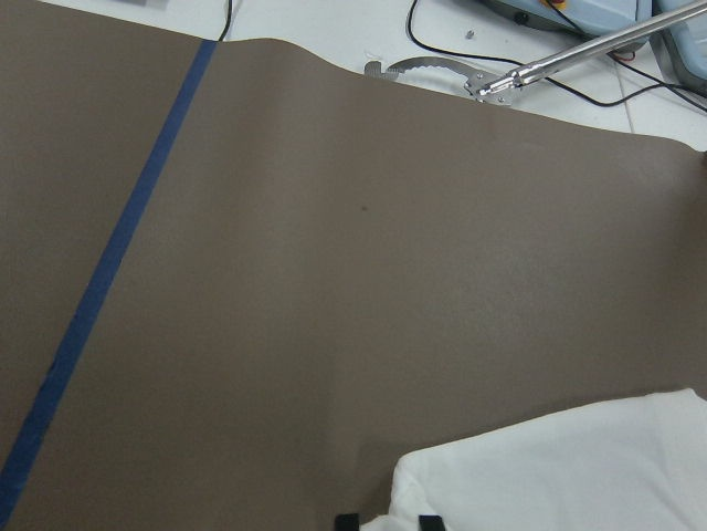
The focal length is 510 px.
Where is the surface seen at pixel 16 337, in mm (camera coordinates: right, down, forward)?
(-149, 30, 225)

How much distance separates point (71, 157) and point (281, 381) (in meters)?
0.171

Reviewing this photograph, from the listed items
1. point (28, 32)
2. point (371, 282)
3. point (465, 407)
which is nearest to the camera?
point (465, 407)

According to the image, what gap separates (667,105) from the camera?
1.937ft

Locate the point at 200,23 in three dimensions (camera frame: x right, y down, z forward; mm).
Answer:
(-158, -252, 528)

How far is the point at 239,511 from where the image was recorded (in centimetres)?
20.5

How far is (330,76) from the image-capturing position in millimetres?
353

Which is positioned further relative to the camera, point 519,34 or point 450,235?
point 519,34

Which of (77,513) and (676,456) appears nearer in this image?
(77,513)

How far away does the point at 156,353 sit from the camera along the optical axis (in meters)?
0.233

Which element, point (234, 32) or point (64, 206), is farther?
point (234, 32)

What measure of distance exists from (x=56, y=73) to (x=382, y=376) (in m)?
0.266

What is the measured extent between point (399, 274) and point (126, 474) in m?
0.158

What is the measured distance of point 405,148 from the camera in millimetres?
329

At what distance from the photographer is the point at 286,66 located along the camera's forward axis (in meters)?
0.347

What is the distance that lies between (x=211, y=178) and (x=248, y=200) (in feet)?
0.082

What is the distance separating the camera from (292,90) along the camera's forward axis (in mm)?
338

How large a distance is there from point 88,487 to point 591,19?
66.7 cm

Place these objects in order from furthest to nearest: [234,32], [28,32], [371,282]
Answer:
[234,32]
[28,32]
[371,282]

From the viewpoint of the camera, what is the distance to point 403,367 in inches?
9.84

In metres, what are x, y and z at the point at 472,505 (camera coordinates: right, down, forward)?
(0.051, 0.101, 0.220)

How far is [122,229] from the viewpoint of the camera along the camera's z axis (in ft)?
0.861

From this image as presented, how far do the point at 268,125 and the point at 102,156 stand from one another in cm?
9.7
